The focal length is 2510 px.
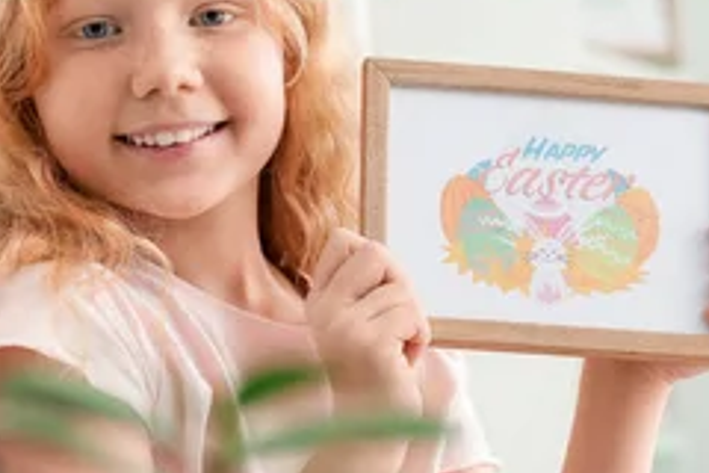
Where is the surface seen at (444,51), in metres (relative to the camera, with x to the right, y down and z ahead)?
(0.11, -0.23, 3.08)

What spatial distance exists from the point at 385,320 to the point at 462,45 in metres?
1.90

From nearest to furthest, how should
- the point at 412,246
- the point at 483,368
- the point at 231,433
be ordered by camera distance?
the point at 231,433, the point at 412,246, the point at 483,368

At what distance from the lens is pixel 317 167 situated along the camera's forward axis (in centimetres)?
155

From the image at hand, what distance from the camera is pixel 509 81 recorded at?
51.2 inches

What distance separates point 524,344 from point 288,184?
1.03 feet

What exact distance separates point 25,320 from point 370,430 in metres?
0.98

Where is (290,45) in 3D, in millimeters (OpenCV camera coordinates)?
(-37, -113, 1489)

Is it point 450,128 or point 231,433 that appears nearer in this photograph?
point 231,433

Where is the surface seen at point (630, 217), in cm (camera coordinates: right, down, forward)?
(15, -1, 132)

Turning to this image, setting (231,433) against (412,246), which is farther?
(412,246)

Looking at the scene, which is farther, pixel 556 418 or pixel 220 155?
pixel 556 418

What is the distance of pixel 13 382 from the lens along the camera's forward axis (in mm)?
345

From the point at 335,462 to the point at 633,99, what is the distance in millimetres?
301

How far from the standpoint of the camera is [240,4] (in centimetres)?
143

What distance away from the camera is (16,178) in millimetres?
1432

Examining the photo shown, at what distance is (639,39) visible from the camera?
3.49 m

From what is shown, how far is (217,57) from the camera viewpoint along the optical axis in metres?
1.41

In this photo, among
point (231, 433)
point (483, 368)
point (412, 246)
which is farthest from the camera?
point (483, 368)

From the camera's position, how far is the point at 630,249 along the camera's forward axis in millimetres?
1310

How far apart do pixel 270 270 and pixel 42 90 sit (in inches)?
7.4

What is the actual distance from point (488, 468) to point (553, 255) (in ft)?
0.96

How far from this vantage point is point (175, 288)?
142 cm
